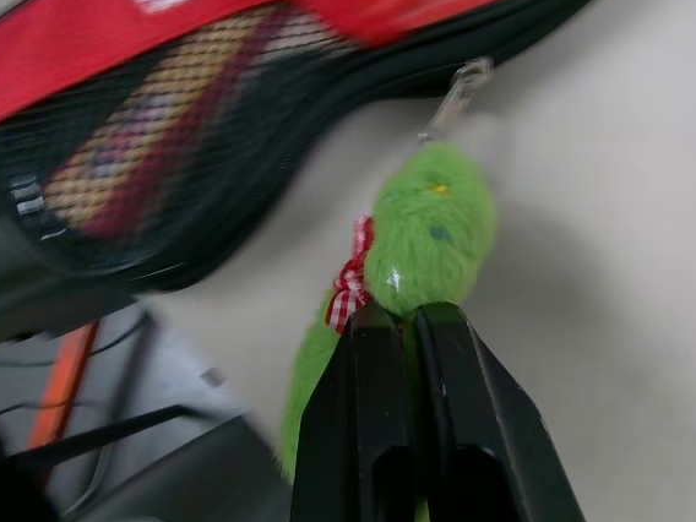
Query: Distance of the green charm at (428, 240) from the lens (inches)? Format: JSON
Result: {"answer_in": 3.7}
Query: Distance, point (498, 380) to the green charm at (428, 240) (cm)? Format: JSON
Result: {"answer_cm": 3.4}
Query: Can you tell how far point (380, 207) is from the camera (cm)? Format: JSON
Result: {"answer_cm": 10.3}
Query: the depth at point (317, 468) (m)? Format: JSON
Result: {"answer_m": 0.060}
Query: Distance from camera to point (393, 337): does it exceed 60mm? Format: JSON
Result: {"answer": true}
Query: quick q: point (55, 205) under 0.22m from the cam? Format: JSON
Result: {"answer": true}
